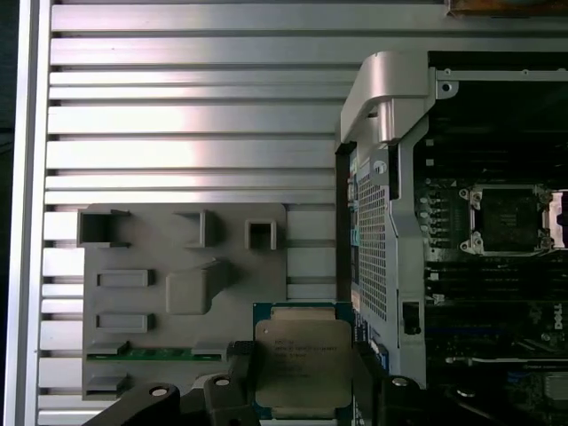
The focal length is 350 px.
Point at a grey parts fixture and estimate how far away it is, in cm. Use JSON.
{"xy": [178, 294], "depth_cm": 23.9}
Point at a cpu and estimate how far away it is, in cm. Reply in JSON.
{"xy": [302, 359], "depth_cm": 15.2}
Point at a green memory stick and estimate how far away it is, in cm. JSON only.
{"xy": [152, 354], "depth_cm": 35.9}
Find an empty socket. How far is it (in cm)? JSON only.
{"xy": [510, 217], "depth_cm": 36.3}
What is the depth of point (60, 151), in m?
0.39
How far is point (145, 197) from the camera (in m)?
0.39
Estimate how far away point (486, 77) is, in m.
0.22
